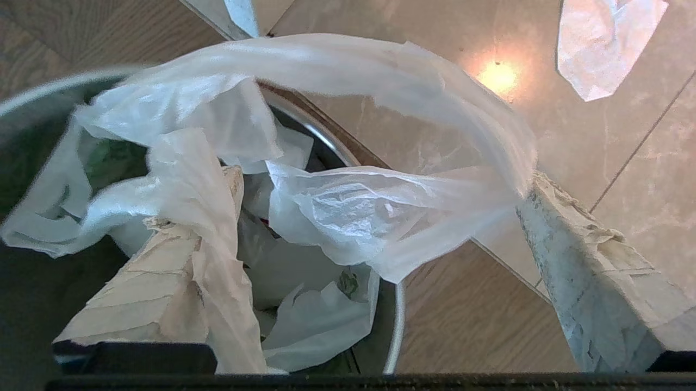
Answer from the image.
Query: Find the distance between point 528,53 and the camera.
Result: 20.3 inches
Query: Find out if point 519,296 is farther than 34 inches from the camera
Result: no
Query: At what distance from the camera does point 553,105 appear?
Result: 21.1 inches
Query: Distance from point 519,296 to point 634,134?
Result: 13.2 inches
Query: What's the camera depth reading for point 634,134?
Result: 22.8 inches
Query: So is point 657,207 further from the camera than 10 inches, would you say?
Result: yes
